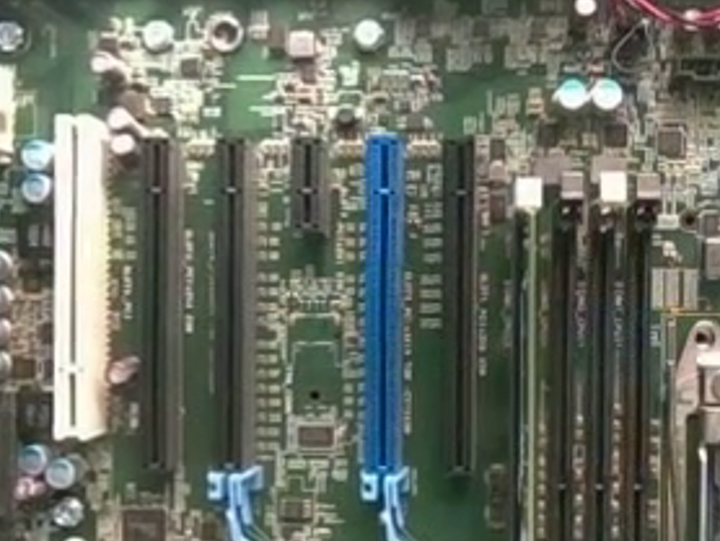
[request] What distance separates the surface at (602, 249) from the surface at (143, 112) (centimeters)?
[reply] It's about 13.2 centimeters.
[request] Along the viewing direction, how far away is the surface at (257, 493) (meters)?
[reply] Depth: 0.285 meters.
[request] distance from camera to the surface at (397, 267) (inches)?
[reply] It's about 10.9 inches away.
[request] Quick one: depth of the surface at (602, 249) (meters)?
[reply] The surface at (602, 249) sits about 0.272 meters away.
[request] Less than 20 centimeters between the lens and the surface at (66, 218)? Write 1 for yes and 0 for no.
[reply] 0
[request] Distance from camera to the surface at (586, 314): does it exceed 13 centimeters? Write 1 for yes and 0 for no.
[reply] 1
